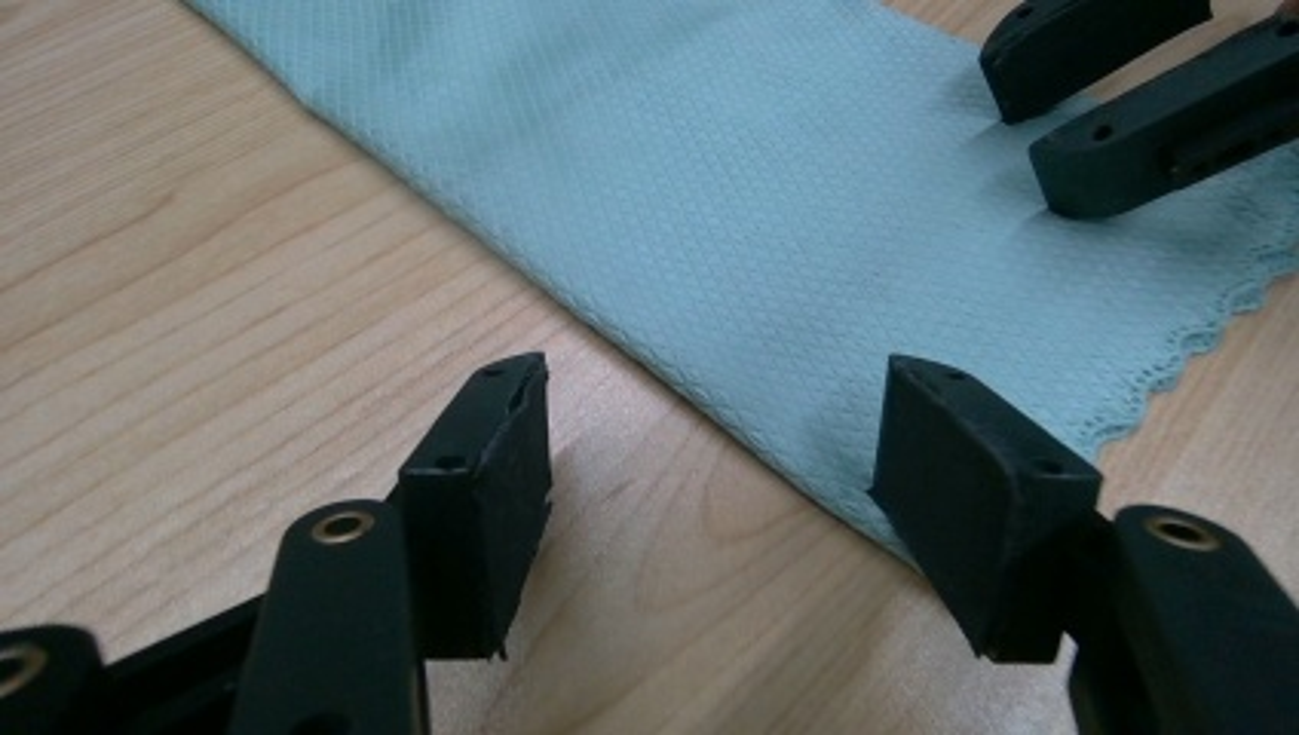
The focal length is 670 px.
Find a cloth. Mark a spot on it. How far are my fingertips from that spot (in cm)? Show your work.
Where the fingertips would meet: pixel (706, 412), depth ≈ 11.4 cm
Cloth: pixel (736, 163), depth ≈ 14.4 cm
Forward = object depth - fingertip depth = 14.4 - 11.4 = 3.0 cm
Right of the fingertips ≈ 0.9 cm
Down from the fingertips ≈ -5.2 cm
Total distance = √(forward² + right² + down²) = √(3.0² + 0.9² + (-5.2)²) = 6.1 cm
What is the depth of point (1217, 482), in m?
0.108
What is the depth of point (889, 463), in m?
0.088
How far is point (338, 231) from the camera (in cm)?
13.5
